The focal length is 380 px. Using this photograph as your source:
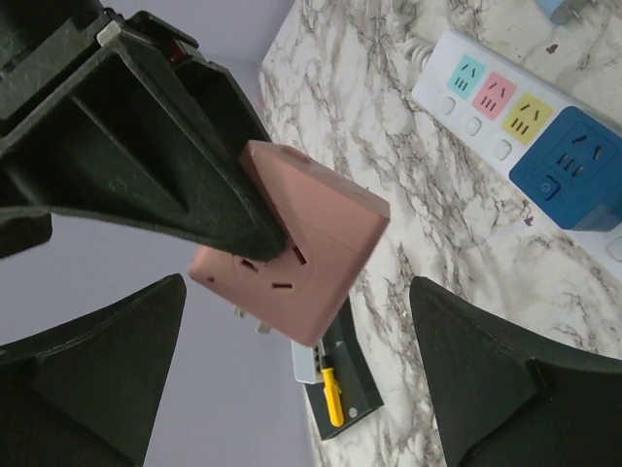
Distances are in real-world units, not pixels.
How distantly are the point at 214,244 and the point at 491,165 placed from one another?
30.3 cm

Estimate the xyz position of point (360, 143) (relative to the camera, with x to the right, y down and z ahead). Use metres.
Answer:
(0.069, -0.142, 0.573)

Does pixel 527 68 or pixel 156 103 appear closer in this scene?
pixel 156 103

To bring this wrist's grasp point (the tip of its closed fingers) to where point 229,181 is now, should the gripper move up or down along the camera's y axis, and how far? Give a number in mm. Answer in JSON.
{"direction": "up", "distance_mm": 38}

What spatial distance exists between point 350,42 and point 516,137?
1.194 feet

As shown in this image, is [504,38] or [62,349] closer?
[62,349]

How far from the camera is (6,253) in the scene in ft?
0.664

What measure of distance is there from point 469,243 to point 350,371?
262 millimetres

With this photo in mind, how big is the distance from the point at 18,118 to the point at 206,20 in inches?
31.88

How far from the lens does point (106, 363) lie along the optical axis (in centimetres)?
9.4

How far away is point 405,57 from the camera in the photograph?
1.507 feet

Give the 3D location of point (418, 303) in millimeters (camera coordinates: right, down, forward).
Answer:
(38, 24, 140)

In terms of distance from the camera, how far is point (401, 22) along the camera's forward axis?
0.473 meters

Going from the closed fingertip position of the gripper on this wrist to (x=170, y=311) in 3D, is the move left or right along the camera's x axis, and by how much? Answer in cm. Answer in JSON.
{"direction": "left", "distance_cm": 4.4}

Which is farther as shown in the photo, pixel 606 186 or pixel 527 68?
pixel 527 68

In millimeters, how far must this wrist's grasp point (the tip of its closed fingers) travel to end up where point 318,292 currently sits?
11

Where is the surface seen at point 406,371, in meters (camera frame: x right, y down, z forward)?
(0.118, 0.170, 0.486)

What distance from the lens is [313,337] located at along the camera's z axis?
14.7 cm

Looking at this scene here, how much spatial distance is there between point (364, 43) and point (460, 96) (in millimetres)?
247

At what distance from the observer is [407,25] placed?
0.481 meters

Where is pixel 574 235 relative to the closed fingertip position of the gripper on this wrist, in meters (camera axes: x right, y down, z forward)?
(0.207, -0.021, 0.141)

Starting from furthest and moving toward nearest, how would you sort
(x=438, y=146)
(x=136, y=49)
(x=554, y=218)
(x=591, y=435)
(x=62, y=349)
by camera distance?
(x=438, y=146)
(x=554, y=218)
(x=136, y=49)
(x=62, y=349)
(x=591, y=435)

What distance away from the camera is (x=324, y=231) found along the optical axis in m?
0.135

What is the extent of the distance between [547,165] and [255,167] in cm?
21.2

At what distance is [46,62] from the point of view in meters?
0.122

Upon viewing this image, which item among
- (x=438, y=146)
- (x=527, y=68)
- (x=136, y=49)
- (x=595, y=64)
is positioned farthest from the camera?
(x=438, y=146)

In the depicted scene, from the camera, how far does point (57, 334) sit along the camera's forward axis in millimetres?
90
